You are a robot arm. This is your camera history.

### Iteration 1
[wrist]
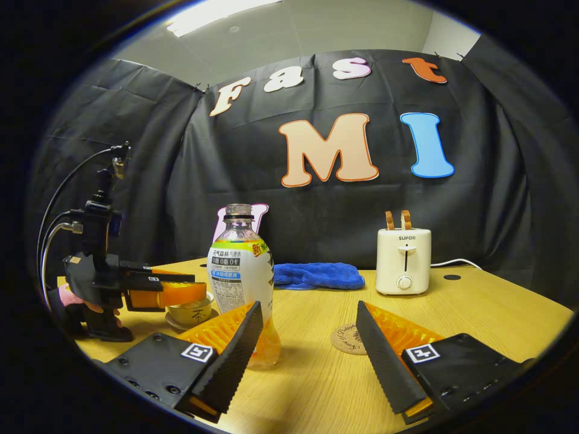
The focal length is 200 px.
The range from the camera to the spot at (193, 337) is 3.2 in.
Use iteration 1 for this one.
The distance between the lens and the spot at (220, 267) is 6.1 in.
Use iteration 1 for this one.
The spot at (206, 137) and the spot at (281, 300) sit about 47.8 in from each other.

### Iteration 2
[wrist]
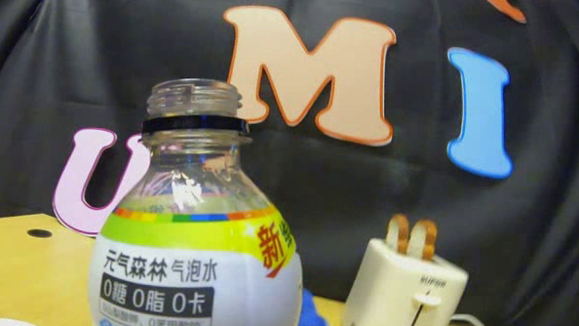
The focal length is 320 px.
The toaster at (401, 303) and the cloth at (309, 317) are 6.0 in apart.
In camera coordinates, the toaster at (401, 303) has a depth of 13.3 in.
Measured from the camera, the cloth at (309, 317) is 16.5 in away.

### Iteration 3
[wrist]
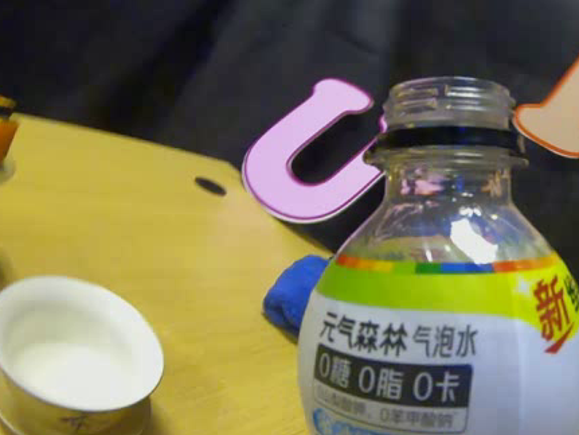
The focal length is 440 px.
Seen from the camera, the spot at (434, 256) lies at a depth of 2.6 in.
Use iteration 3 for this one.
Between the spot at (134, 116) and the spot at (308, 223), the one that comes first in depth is the spot at (308, 223).
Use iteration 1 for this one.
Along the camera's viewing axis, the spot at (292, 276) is 19.5 in out.
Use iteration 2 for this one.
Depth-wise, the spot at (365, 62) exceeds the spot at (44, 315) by 16.4 in.
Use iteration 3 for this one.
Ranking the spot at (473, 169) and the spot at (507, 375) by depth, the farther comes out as the spot at (473, 169).
